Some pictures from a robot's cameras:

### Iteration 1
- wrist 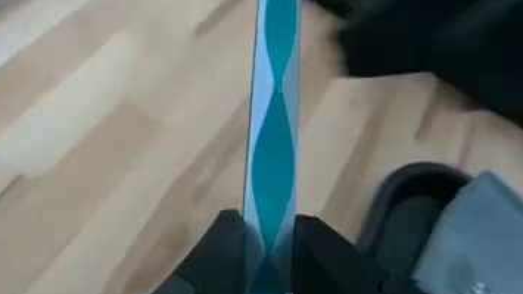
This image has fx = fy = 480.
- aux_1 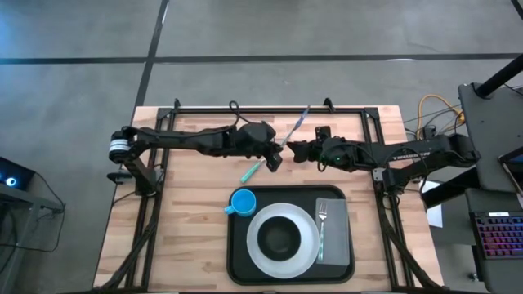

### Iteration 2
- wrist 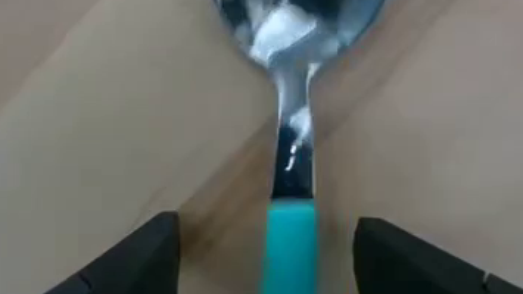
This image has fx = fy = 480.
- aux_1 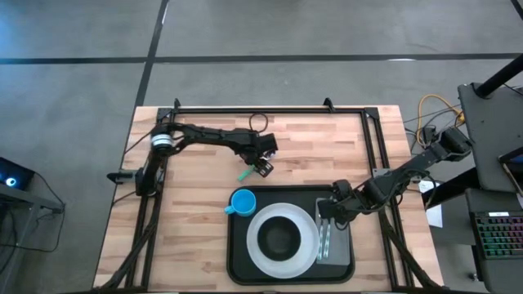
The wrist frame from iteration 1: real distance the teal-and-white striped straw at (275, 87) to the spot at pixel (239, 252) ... 1.3 inches.
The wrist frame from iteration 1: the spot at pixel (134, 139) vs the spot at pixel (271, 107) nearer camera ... The spot at pixel (271, 107).
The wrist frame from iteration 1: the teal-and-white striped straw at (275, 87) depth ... 3.7 inches.
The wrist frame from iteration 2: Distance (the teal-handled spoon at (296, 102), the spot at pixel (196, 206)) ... 1.3 inches.
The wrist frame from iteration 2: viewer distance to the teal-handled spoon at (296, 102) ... 3.9 inches.
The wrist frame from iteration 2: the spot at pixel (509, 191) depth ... 4.5 inches.
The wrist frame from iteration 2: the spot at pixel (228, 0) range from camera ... 3.7 inches.
